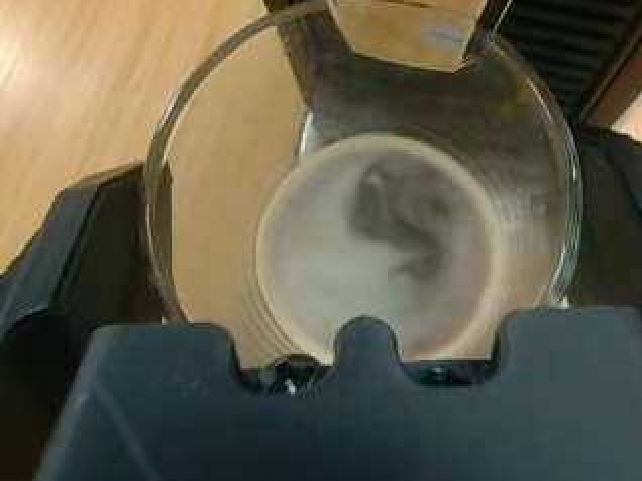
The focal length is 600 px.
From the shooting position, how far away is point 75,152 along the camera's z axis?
228 mm

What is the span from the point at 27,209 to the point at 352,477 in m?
0.210

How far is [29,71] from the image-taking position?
239 mm

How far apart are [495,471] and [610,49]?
90 mm

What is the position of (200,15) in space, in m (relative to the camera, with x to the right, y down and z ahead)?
(-0.047, -0.089, 0.234)

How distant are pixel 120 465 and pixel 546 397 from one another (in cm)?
3.5

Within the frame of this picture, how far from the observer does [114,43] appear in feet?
0.776

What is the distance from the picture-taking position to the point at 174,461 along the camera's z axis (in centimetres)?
5.0

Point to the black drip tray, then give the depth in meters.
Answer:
(598,45), 0.107 meters

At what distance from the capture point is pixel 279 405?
2.08 inches

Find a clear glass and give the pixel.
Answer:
(366,217)

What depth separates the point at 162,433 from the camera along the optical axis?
0.052 m

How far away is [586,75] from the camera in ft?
0.388

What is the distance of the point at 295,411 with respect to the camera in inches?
2.06

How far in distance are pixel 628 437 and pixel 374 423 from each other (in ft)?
0.068

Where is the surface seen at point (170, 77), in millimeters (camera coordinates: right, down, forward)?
(-57, -62, 229)
